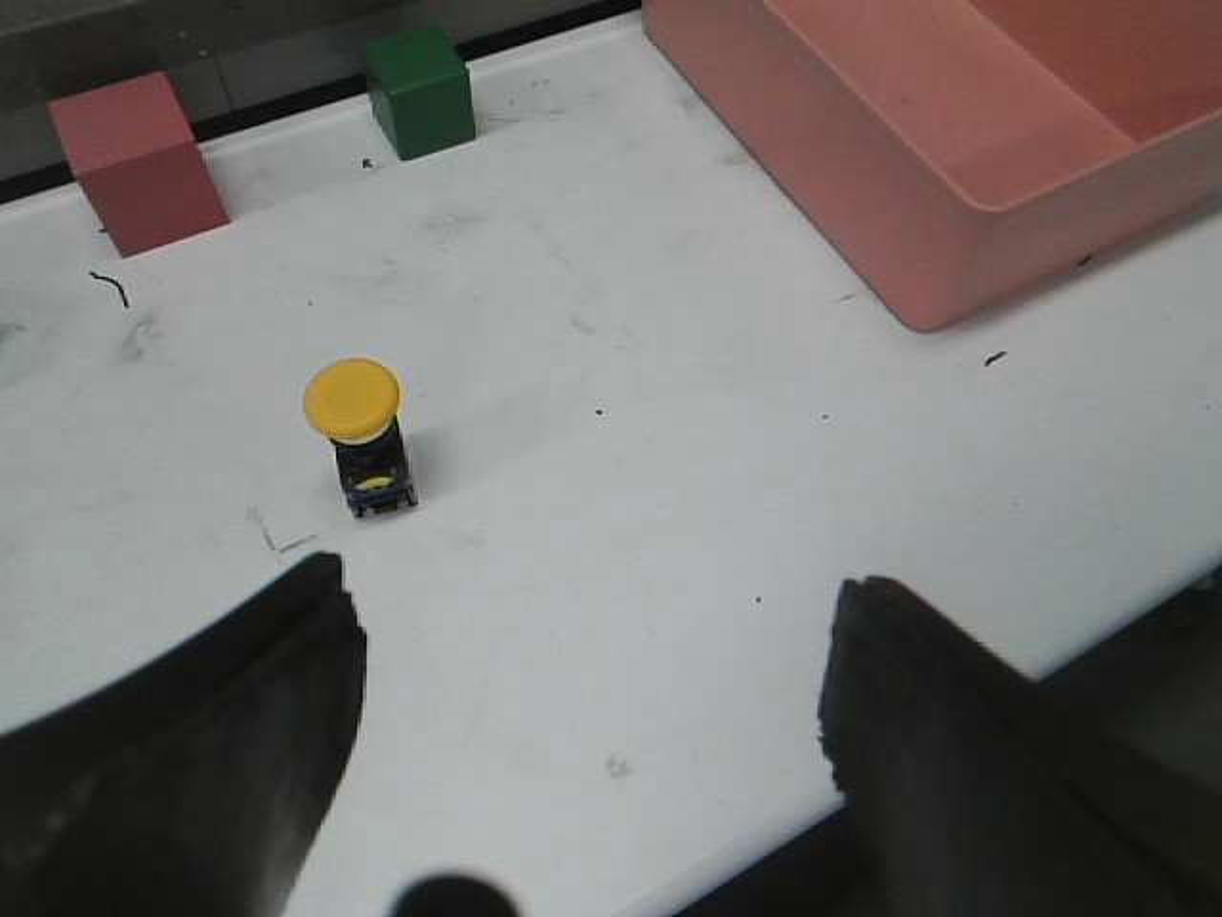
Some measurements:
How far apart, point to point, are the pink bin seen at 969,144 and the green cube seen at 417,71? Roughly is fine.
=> About 13 in.
